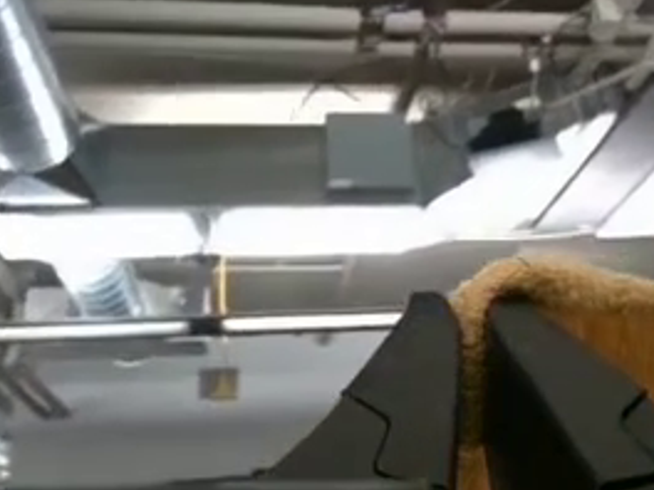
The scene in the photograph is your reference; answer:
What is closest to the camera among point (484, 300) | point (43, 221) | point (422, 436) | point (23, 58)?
point (422, 436)

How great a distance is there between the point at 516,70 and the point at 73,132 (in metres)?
1.606

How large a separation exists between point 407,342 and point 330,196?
3.017 meters

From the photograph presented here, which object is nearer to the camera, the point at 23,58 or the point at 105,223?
the point at 23,58

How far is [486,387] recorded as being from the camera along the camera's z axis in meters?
0.093

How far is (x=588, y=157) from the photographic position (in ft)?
10.413

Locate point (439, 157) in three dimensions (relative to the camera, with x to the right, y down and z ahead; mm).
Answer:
(424, -331, 2974)

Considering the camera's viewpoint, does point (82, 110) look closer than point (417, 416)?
No

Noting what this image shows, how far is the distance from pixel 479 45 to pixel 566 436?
285.3 cm

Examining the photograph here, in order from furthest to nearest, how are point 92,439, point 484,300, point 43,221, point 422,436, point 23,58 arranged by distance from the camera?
point 92,439
point 43,221
point 23,58
point 484,300
point 422,436

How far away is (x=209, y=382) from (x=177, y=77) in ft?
8.507

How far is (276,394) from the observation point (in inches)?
198.02

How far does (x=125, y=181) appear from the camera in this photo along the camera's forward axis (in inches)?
120.56

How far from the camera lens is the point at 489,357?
0.091 metres

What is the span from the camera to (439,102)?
3161 mm

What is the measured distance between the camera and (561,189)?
3.371 meters

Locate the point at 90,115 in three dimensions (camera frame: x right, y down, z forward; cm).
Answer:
(-91.1, -50.6, 314.2)

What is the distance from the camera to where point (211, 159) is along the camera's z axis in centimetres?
312.3

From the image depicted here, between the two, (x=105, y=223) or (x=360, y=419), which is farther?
(x=105, y=223)

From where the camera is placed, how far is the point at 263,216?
3169 mm

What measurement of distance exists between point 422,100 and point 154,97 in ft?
3.380

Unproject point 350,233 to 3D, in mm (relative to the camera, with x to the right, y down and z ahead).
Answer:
(103, -50, 3375)

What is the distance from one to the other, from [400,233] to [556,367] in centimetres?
334.0
